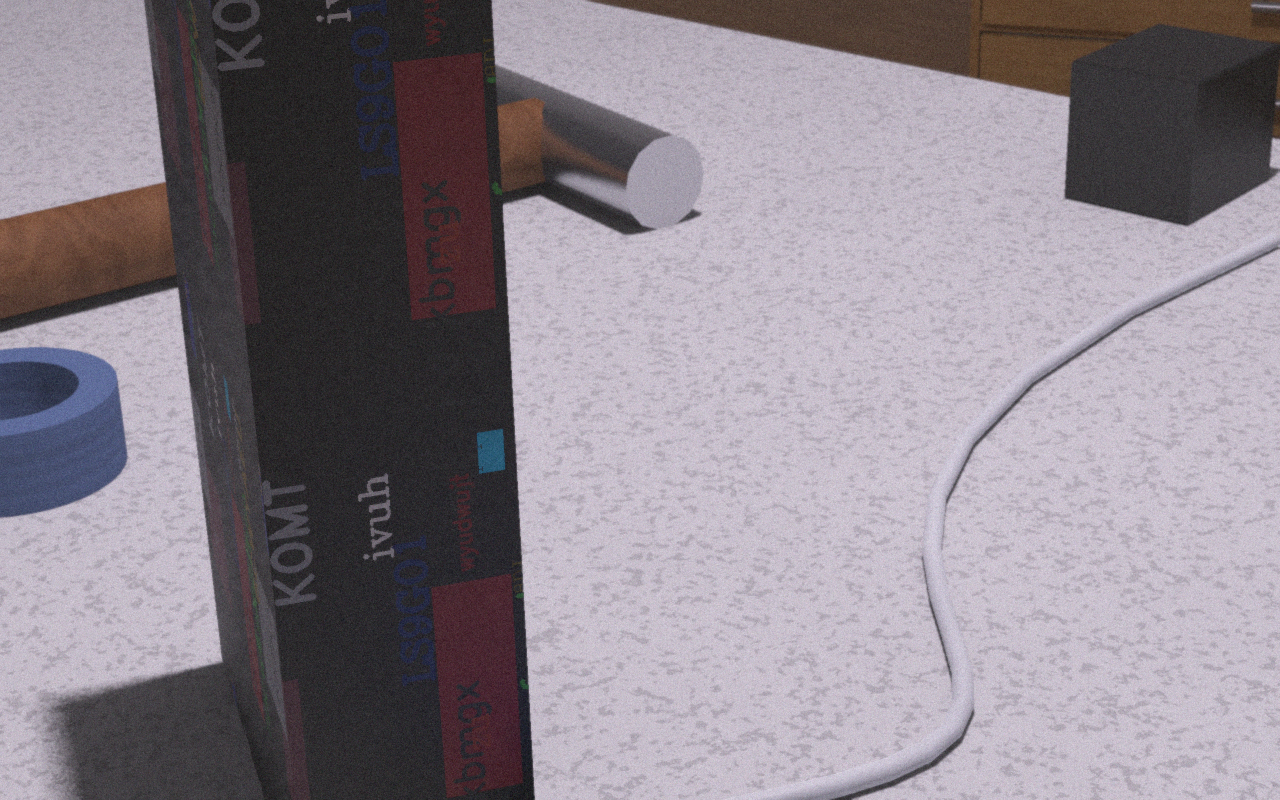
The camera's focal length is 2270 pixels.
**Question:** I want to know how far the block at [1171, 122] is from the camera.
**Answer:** roughly 620 mm

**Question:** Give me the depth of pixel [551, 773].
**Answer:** roughly 392 mm

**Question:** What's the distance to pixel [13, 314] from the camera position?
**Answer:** roughly 583 mm

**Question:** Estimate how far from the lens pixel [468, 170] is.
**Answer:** roughly 305 mm

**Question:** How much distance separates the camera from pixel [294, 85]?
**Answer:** roughly 293 mm

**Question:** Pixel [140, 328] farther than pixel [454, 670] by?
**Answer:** roughly 246 mm

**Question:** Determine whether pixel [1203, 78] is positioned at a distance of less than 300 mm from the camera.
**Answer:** no

